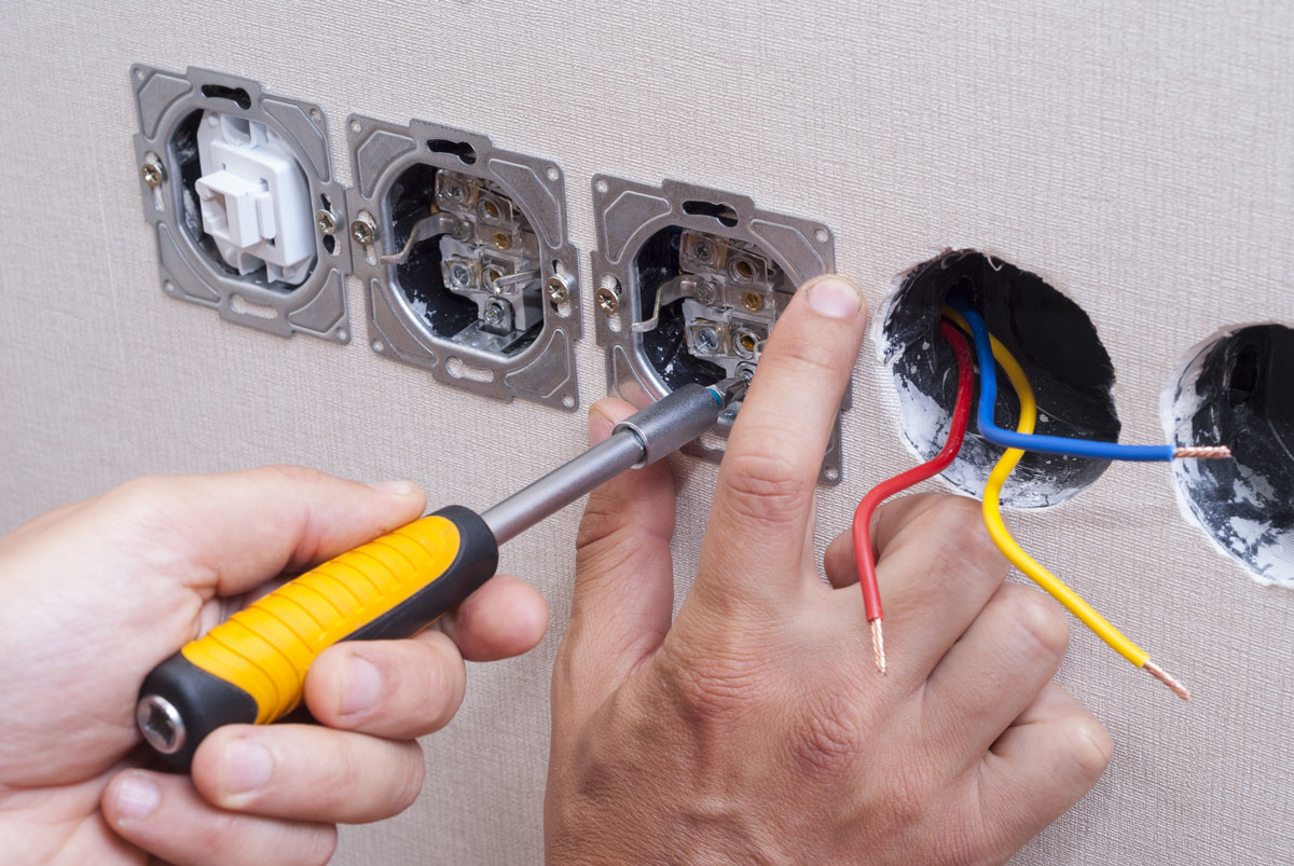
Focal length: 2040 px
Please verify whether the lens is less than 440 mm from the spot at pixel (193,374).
No.
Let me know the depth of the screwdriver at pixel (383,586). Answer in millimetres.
Approx. 539 mm.
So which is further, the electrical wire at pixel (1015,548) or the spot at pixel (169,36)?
The spot at pixel (169,36).
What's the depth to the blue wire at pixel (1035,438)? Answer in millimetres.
Approx. 531 mm.
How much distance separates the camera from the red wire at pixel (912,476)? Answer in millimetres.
Approx. 563 mm.
